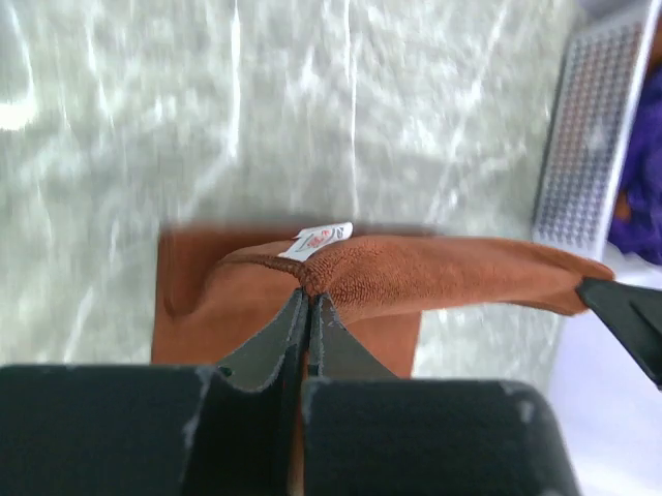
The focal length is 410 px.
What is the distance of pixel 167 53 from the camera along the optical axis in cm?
25.9

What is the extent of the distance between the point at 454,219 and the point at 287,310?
382 mm

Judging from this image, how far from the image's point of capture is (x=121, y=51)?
244mm

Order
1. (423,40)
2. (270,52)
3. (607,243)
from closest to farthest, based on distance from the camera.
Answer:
(270,52), (423,40), (607,243)

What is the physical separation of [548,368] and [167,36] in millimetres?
751

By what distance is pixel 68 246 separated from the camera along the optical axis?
9.87 inches

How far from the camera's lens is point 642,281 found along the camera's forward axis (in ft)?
2.049

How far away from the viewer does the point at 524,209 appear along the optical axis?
54.7cm

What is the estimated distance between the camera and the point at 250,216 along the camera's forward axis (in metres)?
0.317

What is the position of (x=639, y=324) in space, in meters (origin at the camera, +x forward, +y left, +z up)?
(0.283, -0.219, -0.053)

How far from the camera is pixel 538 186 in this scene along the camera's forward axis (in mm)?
557

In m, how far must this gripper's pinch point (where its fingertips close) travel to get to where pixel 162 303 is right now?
0.183

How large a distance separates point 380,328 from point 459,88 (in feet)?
0.872

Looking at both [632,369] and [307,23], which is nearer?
[307,23]

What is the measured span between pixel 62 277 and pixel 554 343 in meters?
0.732

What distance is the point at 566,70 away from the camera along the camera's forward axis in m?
0.517

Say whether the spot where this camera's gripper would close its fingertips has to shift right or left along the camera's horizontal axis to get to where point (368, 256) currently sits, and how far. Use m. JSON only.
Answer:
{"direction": "right", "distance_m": 0.024}

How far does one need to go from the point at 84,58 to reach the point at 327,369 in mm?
252

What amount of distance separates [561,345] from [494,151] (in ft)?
1.410

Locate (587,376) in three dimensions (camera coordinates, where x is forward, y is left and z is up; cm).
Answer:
(69.3, -44.5, -21.8)

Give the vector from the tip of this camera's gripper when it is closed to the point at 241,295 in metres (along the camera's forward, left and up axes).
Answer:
(0.161, 0.061, -0.016)

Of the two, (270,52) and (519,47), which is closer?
(270,52)

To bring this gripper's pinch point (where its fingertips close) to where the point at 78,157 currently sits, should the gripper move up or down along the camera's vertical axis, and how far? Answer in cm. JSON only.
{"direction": "up", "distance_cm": 7.4}

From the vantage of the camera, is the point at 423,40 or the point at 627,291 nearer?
the point at 627,291

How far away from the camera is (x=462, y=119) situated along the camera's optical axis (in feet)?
1.428

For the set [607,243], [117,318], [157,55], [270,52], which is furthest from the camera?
[607,243]

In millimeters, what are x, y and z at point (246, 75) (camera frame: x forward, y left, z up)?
(291, 60, 126)
